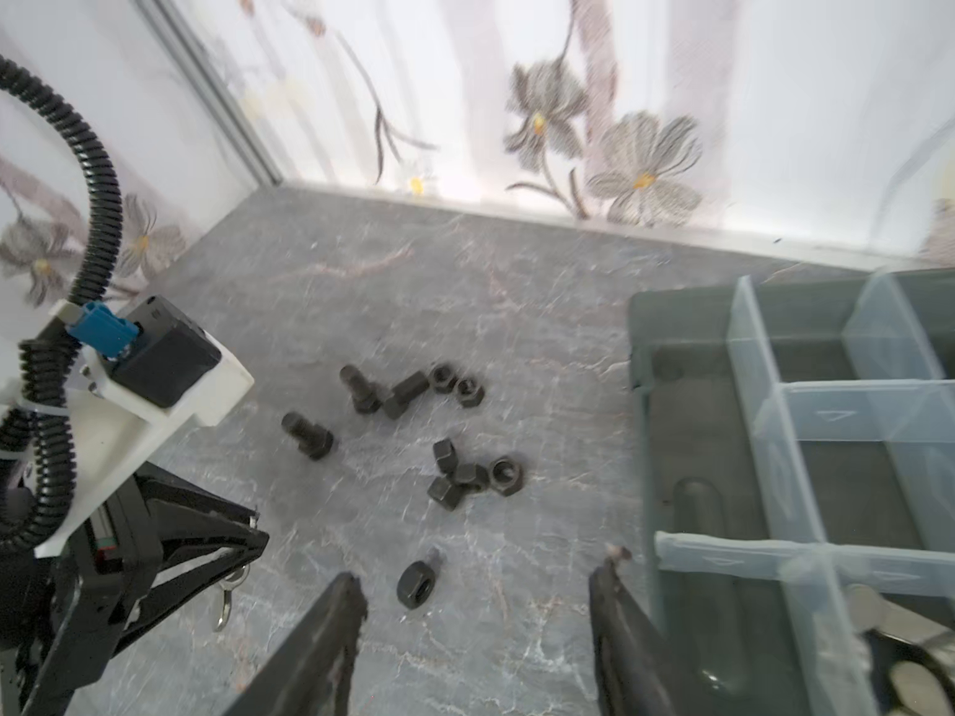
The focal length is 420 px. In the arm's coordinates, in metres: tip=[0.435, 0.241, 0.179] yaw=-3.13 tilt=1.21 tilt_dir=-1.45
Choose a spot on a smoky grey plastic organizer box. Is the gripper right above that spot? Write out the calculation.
Smoky grey plastic organizer box: pixel (840, 466)
Spot straight below the gripper: (556, 684)
Gap right in the image ≈ 0.167 m
Gap up in the image ≈ 0.083 m
Image right, in the arm's axes = (cos(yaw), sin(yaw)) = (cos(-3.13), sin(-3.13)) = (-1.000, -0.012)
Image up, in the arm's axes = (-sin(yaw), cos(yaw)) = (0.012, -1.000)
Move = gap right × image right + gap up × image up = 0.167 × (-1.000, -0.012) + 0.083 × (0.012, -1.000) = (-0.166, -0.085) m
New position = tip + move = (0.435, 0.241) + (-0.166, -0.085) = (0.269, 0.156) m
Length of the move = √((-0.166)² + (-0.085)²) = 0.186 m
Lined up (within 0.02 m)? 0.186 ≥ 0.02, so no
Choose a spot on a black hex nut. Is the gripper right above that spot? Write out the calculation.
Black hex nut: pixel (444, 491)
Spot straight below the gripper: (556, 684)
Gap right in the image ≈ -0.054 m
Gap up in the image ≈ 0.092 m
Image right, in the arm's axes = (cos(yaw), sin(yaw)) = (cos(-3.13), sin(-3.13)) = (-1.000, -0.012)
Image up, in the arm's axes = (-sin(yaw), cos(yaw)) = (0.012, -1.000)
Move = gap right × image right + gap up × image up = -0.054 × (-1.000, -0.012) + 0.092 × (0.012, -1.000) = (0.055, -0.091) m
New position = tip + move = (0.435, 0.241) + (0.055, -0.091) = (0.490, 0.150) m
Length of the move = √(0.055² + (-0.091)²) = 0.106 m
Lined up (within 0.02 m)? 0.106 ≥ 0.02, so no
